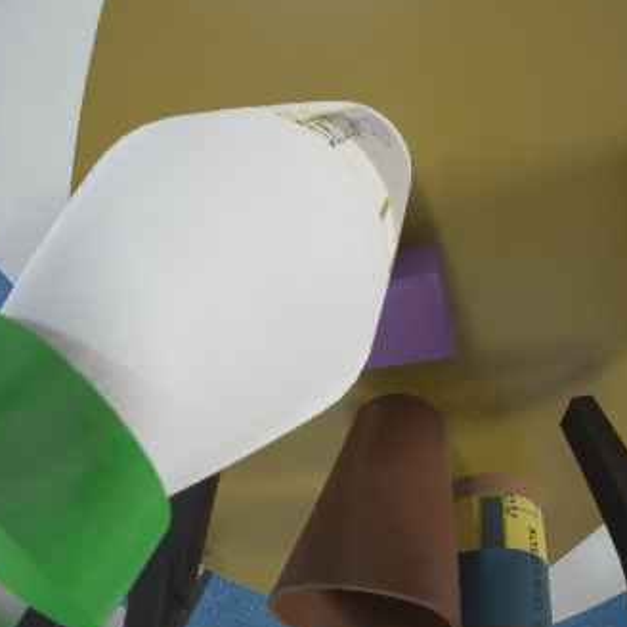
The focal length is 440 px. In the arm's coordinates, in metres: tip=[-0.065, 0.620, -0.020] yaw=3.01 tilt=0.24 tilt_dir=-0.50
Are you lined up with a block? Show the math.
Block: pixel (413, 312)
Going straight down, the gripper lands at: (417, 338)
Error right in the image ≈ -0.003 m
Error up in the image ≈ 0.011 m
Image right, in the arm's axes = (cos(yaw), sin(yaw)) = (cos(3.01), sin(3.01)) = (-0.991, 0.131)
Image up, in the arm's axes = (-sin(yaw), cos(yaw)) = (-0.131, -0.991)
Move = error right * image right + error up * image up = -0.003 * (-0.991, 0.131) + 0.011 * (-0.131, -0.991) = (0.002, -0.011) m
Goal = tip + move = (-0.065, 0.620) + (0.002, -0.011) = (-0.063, 0.609) m
Distance to move = sqrt(0.002^2 + (-0.011)^2) = 0.011 m
Lined up (within 0.02 m)? 0.011 < 0.02, so yes
